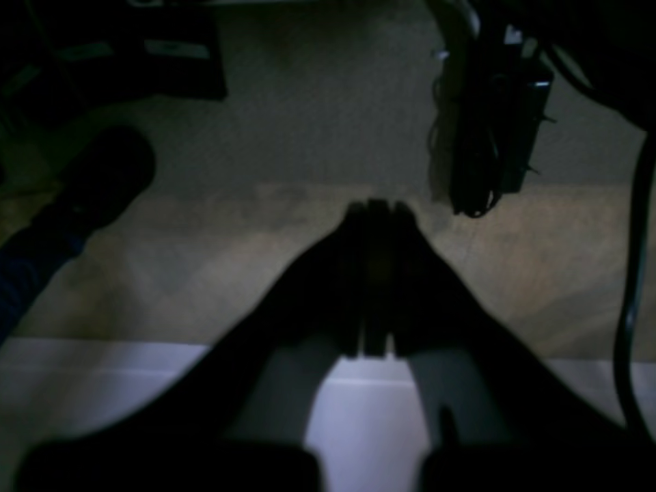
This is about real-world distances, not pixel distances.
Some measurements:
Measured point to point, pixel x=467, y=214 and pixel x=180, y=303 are 767 millimeters apart.
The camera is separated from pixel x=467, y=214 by 675 millimeters.
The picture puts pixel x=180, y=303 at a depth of 1029 millimeters.
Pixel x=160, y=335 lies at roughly 1143 millimeters from the camera.
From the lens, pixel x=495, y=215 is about 722 millimeters away.
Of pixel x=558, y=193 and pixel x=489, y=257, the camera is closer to pixel x=558, y=193.
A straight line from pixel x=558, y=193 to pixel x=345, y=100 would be 441 millimeters long.
